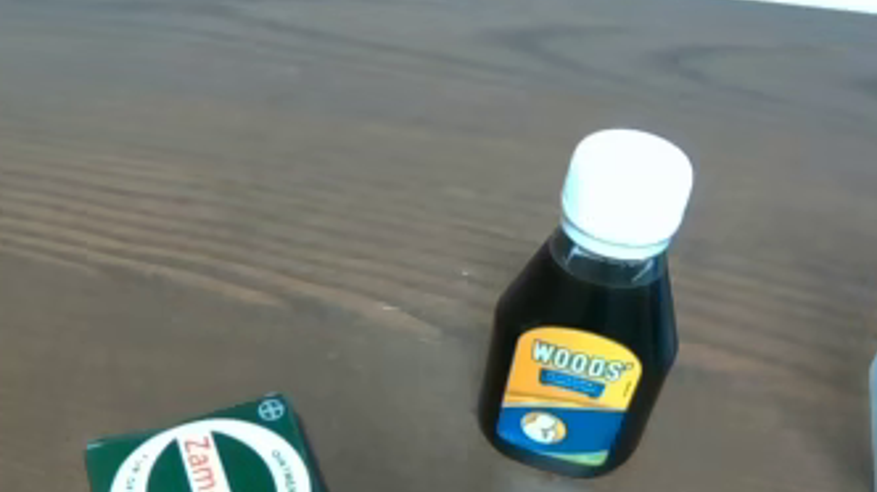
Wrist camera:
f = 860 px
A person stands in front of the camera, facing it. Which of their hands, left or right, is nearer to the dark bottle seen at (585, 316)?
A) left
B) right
A

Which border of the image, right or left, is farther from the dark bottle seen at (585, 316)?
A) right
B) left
B

